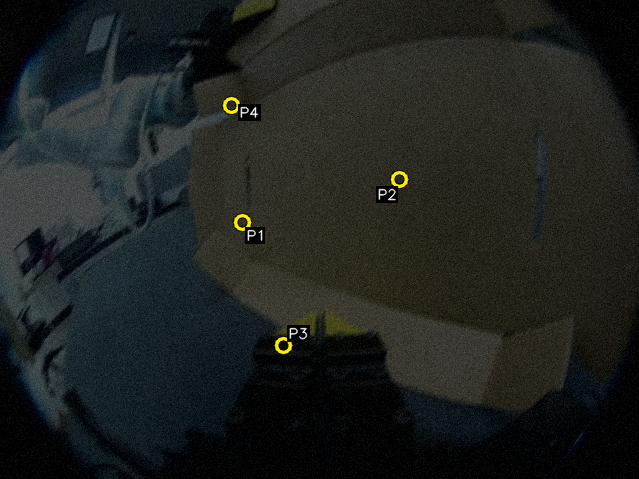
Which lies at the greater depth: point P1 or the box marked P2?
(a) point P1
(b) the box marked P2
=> (a)
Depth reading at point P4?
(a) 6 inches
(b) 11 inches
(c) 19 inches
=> (a)
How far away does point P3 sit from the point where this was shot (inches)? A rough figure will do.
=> 3 inches.
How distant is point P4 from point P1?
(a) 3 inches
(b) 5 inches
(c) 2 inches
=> (b)
